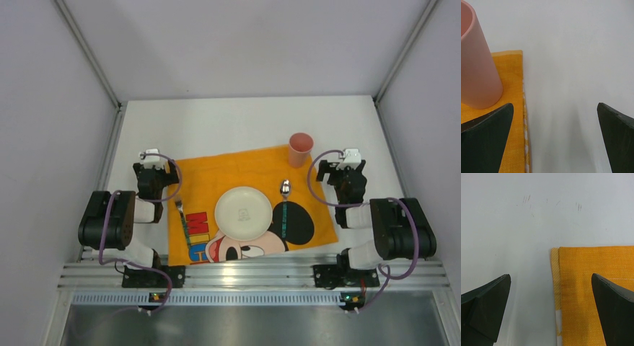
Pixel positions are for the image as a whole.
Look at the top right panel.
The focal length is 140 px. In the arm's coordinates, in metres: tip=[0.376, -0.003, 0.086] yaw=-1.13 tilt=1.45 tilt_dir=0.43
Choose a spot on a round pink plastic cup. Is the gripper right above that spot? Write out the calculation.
Round pink plastic cup: pixel (469, 61)
Spot straight below the gripper: (554, 127)
Offset right in the picture ≈ -0.082 m
Offset up in the picture ≈ 0.028 m
Picture right, in the arm's axes = (cos(yaw), sin(yaw)) = (cos(-1.13), sin(-1.13)) = (0.427, -0.904)
Picture up, in the arm's axes = (-sin(yaw), cos(yaw)) = (0.904, 0.427)
Move = offset right × picture right + offset up × picture up = -0.082 × (0.427, -0.904) + 0.028 × (0.904, 0.427) = (-0.010, 0.086) m
New position = tip + move = (0.376, -0.003) + (-0.010, 0.086) = (0.366, 0.083) m
Length of the move = √((-0.010)² + 0.086²) = 0.087 m
Lined up (within 0.02 m)? 0.087 ≥ 0.02, so no
